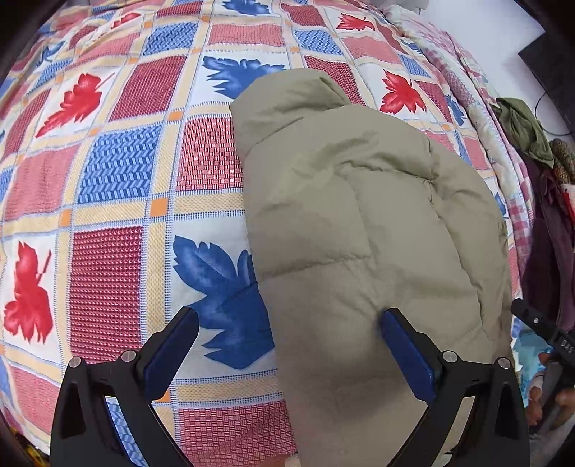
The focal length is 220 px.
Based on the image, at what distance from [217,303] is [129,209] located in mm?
123

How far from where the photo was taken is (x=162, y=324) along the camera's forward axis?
0.161 meters

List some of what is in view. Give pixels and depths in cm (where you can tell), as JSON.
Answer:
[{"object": "patchwork bedspread", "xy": [119, 172], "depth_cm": 17.0}, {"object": "olive padded jacket", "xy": [359, 234]}, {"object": "collar-like roll", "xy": [288, 104]}]

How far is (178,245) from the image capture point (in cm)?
17.8

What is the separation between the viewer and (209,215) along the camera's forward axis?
0.629 ft

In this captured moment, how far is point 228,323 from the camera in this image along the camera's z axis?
0.582ft

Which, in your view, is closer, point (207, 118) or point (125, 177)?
point (125, 177)

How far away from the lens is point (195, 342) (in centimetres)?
16.6

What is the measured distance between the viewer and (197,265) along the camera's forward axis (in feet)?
0.591

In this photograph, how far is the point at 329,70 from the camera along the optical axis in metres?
0.280

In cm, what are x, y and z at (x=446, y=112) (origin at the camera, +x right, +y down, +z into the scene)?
(33.0, -28.0, 31.5)

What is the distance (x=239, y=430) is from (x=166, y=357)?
143mm

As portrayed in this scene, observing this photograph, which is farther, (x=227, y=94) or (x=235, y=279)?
(x=227, y=94)

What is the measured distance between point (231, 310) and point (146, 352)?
0.114 m

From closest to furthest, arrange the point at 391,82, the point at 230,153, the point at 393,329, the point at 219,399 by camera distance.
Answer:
1. the point at 393,329
2. the point at 219,399
3. the point at 230,153
4. the point at 391,82

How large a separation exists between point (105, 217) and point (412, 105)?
48.2 cm

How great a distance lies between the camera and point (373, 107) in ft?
0.936

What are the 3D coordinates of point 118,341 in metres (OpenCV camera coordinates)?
(-0.155, 0.087, 0.143)
